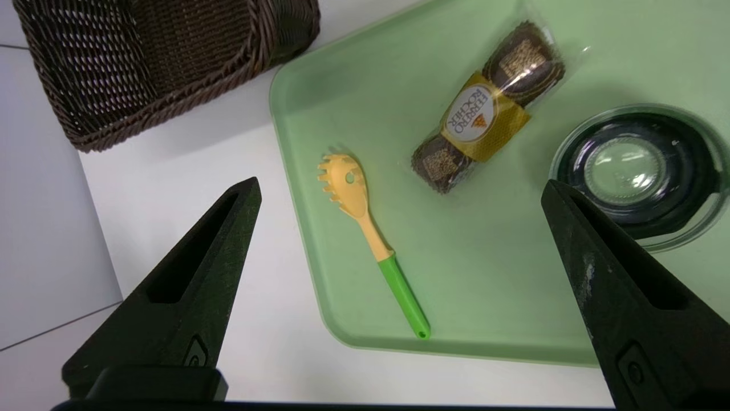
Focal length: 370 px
> What is the distance between the surface at [165, 145] and the surface at [571, 166], measured point to point? Roughly is fine.
44 centimetres
> What's the depth to the surface at [676, 69]? Roughly is fine.
20 centimetres
> camera-to-surface at [165, 145] minus camera-to-surface at [571, 166]? Roughly is fine.
22 centimetres
> farther from camera: the surface at [46, 369] than the surface at [544, 154]? True or false?
true
> how far away is the surface at [665, 127] from the camera in this shot
Roughly is fine.
20 centimetres
> What's the range from the camera to the surface at [543, 393]? Roughly is fine.
28 centimetres
> Can you measure the surface at [665, 127] to the surface at [46, 369]? Roughly is fine.
74 centimetres
